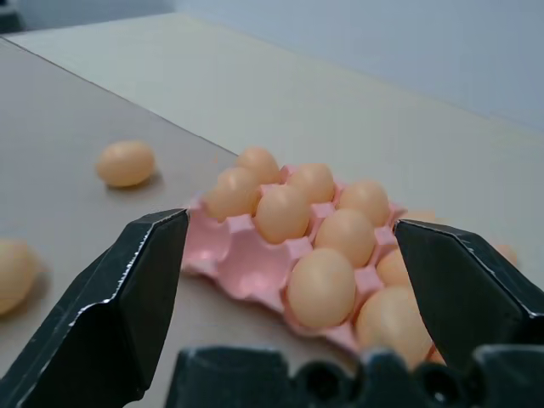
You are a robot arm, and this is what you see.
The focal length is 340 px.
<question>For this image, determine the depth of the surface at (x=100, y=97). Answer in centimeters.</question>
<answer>45.3 cm.</answer>
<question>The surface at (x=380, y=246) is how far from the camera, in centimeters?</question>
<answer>22.6 cm.</answer>
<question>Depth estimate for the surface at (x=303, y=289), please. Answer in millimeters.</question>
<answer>189 mm.</answer>
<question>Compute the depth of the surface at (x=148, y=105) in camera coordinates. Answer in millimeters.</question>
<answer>442 mm.</answer>
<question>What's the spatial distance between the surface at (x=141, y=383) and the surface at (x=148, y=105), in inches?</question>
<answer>17.0 in.</answer>
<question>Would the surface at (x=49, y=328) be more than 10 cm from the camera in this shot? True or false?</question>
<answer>False.</answer>
